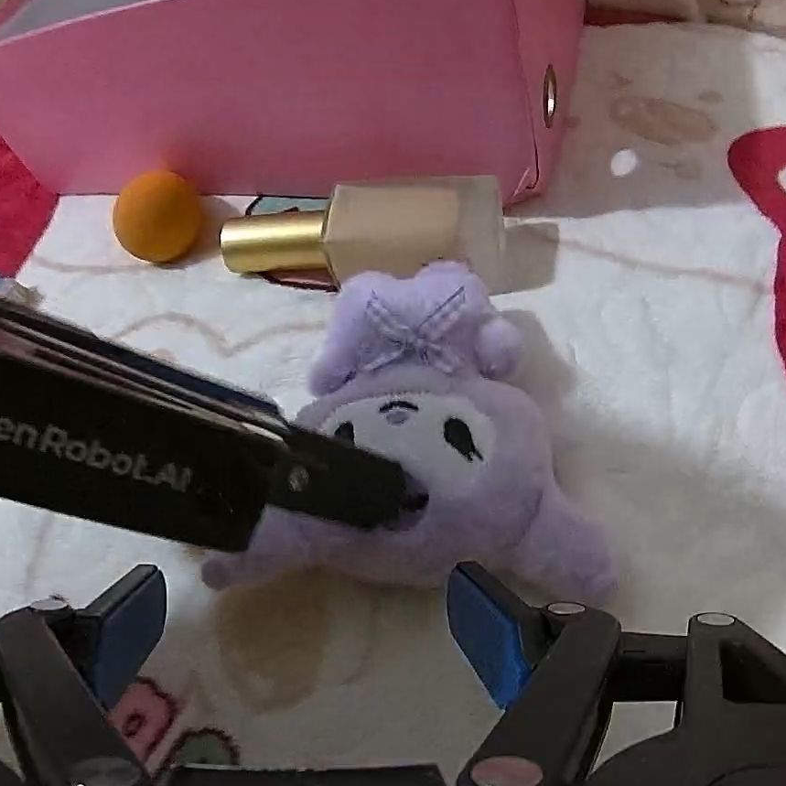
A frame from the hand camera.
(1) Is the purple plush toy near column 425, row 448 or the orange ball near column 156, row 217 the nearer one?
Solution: purple plush toy
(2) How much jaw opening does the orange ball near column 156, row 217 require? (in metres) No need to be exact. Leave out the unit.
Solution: 0.04
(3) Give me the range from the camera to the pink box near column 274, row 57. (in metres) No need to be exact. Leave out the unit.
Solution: 0.23
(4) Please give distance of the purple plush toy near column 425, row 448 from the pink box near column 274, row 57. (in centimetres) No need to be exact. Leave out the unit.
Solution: 16
